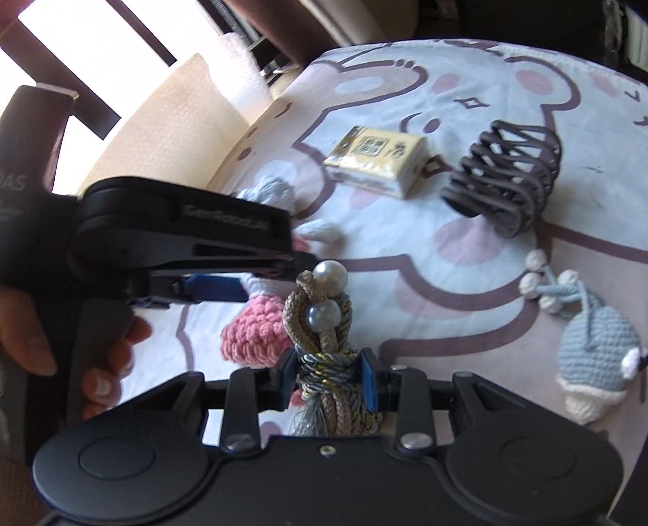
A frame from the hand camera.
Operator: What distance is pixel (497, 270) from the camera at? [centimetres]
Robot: 17.4 cm.
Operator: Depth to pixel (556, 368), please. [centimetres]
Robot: 13.5 cm.
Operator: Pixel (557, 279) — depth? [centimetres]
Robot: 15.3 cm.
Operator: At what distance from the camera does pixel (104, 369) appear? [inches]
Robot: 3.8 in.
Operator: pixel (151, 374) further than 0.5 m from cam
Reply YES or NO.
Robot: NO.
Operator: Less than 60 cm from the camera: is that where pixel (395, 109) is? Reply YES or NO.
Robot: YES.
